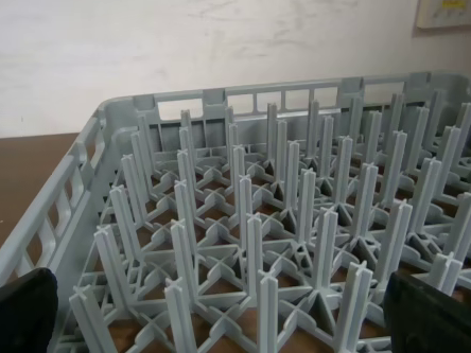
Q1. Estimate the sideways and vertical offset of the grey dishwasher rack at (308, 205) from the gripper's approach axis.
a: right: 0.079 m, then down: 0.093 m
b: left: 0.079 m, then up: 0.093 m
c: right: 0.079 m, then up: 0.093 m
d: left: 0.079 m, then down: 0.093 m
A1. a

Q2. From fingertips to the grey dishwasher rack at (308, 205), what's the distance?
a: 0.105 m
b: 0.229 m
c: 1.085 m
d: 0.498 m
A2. b

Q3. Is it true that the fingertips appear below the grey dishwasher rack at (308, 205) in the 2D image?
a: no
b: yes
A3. b

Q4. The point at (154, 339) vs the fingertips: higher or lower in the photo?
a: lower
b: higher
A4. a

